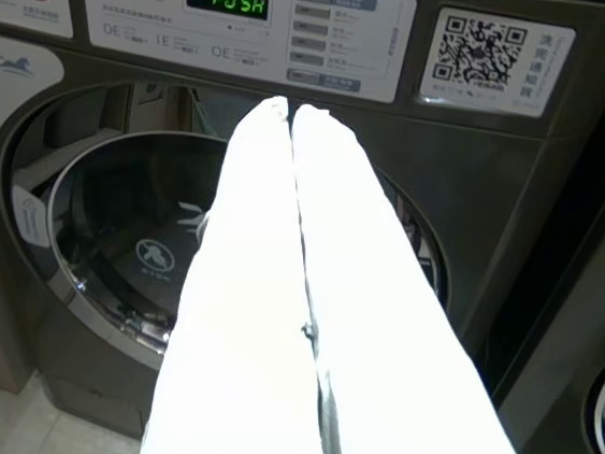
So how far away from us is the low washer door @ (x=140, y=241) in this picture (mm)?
861mm.
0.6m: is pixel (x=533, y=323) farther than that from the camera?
Yes.
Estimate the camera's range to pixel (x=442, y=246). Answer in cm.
74cm.
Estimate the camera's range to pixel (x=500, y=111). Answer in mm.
604mm.
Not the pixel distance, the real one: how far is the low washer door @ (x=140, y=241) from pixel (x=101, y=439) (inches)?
23in.
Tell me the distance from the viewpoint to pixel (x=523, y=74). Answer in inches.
23in.
